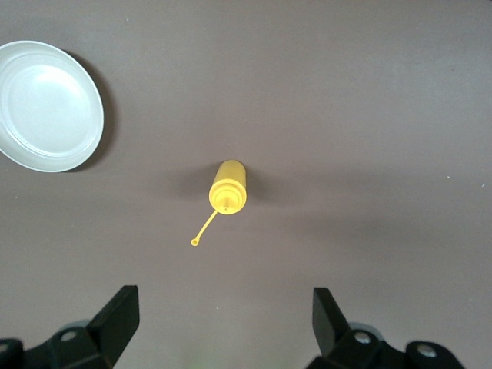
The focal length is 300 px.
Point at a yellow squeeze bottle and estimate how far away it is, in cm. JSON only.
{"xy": [227, 190], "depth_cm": 35.8}
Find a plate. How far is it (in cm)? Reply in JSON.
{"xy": [51, 113], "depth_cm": 48.3}
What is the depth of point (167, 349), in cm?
60.7
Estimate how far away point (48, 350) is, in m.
0.099
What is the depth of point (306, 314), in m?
0.578
